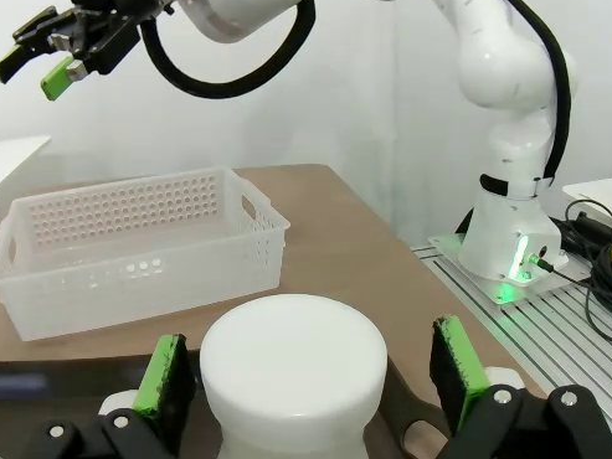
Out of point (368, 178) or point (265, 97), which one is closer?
point (265, 97)

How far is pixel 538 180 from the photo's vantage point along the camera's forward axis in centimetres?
64.7

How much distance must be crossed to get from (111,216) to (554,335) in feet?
2.104

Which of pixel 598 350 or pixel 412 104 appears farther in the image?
pixel 412 104

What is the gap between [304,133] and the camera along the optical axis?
1387mm

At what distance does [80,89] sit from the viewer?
1158 millimetres

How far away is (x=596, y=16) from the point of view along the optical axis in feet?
4.477

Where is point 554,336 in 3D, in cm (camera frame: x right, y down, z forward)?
(37.3, 16.4, 59.3)

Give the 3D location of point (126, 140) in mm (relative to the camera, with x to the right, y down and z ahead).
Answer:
(-542, -265, 1264)

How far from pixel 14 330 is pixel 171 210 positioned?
0.257 meters

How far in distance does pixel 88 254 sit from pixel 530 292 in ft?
2.181

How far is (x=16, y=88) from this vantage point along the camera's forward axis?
110.2cm

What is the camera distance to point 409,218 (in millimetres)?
1620

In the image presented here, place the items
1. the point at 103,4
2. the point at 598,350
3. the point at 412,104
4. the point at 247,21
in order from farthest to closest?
the point at 412,104, the point at 598,350, the point at 247,21, the point at 103,4

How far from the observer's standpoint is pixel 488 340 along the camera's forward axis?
1.263 feet

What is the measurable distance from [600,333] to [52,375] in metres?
0.719

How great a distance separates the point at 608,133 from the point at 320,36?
4.352ft

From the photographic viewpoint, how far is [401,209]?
159.6 centimetres

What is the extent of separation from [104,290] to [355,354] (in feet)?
1.012

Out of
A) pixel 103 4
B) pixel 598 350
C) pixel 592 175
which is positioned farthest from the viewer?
pixel 592 175

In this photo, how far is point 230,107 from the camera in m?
1.293

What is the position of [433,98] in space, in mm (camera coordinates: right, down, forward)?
(427, -430, 1409)

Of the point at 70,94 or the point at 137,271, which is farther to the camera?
the point at 70,94
